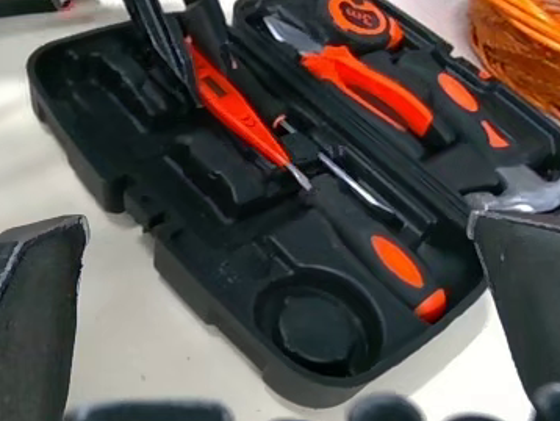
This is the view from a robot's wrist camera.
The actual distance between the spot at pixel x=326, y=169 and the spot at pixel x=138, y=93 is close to 10.7 centimeters.
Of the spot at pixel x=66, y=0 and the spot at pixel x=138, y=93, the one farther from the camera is the spot at pixel x=66, y=0.
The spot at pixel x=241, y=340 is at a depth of 25.6 centimeters.
